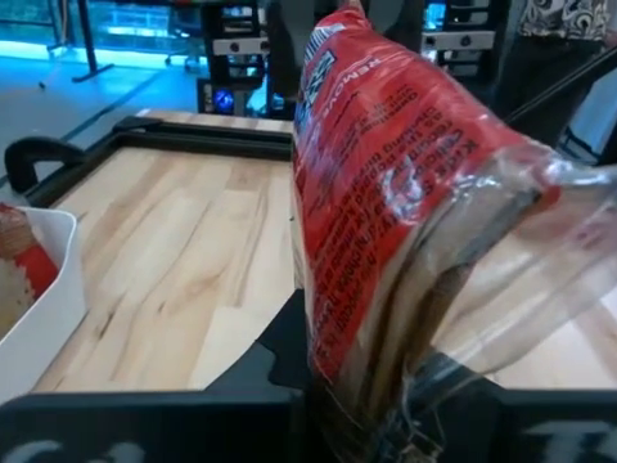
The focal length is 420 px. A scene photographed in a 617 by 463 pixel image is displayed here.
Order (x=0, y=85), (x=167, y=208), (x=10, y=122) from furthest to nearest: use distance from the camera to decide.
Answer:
(x=0, y=85)
(x=10, y=122)
(x=167, y=208)

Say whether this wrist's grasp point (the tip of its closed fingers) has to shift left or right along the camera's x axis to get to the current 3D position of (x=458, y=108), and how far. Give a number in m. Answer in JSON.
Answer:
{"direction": "right", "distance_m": 0.018}

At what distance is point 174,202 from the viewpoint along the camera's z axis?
50.5 centimetres

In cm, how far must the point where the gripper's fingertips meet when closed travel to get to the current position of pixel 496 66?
22.9

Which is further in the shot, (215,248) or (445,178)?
(215,248)

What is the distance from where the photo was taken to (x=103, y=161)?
57.9 cm

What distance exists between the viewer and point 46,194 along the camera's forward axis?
1.518 feet

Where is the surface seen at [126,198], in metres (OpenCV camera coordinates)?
(-0.223, -0.040, 0.498)

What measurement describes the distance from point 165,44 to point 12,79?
1360 millimetres

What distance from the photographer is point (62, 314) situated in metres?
0.29

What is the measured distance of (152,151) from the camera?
2.079 ft

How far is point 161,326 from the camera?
12.95 inches

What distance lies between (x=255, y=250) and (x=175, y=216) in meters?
0.11

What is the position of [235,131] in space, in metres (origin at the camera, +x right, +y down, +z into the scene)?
(-0.122, -0.166, 0.688)

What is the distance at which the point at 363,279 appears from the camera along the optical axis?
0.06 m

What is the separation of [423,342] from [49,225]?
1.039 ft

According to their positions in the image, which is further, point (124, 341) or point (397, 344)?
point (124, 341)

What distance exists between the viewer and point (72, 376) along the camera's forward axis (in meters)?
0.28

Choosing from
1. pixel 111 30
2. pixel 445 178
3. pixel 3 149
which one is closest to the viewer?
pixel 445 178

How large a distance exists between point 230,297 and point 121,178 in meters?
0.28

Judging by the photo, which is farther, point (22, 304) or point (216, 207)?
point (216, 207)

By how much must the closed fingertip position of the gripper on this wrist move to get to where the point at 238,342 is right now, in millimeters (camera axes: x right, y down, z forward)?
(-60, 67, 214)

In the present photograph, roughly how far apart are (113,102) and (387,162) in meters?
3.75

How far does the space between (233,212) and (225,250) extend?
81 mm

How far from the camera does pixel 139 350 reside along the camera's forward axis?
30.6 centimetres

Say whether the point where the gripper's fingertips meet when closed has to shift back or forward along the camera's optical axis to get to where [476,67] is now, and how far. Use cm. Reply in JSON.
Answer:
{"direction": "forward", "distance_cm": 16.5}

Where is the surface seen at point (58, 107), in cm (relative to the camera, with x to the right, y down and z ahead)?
(-193.8, -96.2, 310.8)
